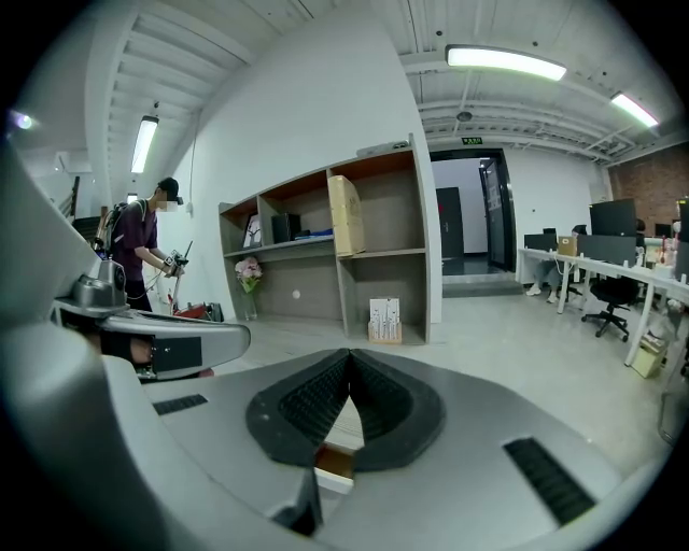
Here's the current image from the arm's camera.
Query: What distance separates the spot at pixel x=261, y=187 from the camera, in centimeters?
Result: Approximately 72.2 cm.
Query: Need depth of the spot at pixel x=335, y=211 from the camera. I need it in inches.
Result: I'd estimate 17.2 in.
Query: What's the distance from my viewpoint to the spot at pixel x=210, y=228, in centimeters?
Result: Estimated at 101.7 cm.
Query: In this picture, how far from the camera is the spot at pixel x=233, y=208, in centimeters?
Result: Approximately 63.4 cm.
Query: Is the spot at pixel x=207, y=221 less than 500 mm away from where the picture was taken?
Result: no
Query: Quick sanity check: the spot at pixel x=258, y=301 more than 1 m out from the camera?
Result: no
